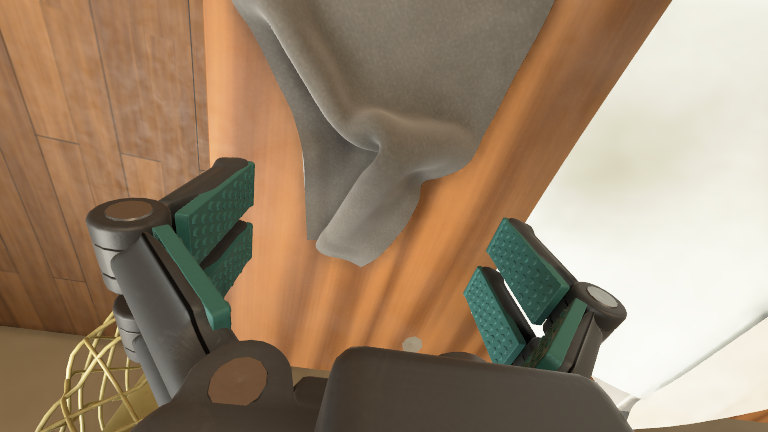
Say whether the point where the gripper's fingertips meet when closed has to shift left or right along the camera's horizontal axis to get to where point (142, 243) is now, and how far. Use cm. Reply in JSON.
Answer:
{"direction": "left", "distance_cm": 5.2}

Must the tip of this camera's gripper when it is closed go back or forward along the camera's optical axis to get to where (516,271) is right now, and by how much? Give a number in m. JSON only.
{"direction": "back", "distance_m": 0.020}

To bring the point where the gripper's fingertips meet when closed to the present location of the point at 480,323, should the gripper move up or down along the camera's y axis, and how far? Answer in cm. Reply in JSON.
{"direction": "down", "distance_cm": 4.1}

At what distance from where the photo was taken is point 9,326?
1.287m

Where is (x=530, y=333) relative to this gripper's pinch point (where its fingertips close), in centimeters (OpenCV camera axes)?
(6.4, 3.7, -2.3)

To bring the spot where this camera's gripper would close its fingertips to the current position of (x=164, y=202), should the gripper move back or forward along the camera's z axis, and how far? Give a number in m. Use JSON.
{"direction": "back", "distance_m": 0.057}

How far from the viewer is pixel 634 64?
13.5 centimetres

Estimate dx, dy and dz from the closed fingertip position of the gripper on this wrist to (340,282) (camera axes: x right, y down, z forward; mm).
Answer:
(-37, 53, 132)

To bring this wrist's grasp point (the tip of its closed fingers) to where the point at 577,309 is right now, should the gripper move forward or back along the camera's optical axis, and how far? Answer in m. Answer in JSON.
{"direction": "back", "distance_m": 0.052}

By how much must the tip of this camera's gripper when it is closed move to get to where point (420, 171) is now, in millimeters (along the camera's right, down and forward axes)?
(31, -42, 65)

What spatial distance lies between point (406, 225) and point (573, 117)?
0.144 m

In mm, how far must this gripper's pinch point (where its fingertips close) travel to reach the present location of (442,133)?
85

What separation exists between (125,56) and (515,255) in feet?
3.674

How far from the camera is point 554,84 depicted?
0.187m

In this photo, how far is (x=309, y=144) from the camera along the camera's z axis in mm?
187

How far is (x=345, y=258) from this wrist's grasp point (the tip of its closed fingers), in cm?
10.9

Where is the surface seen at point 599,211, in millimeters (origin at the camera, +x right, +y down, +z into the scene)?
(136, -3, 177)

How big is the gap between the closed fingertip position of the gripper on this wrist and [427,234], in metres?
0.116

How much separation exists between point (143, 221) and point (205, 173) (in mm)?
34

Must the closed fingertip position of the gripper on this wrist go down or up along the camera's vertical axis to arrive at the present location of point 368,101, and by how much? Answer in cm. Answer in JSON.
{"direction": "up", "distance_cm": 8.3}
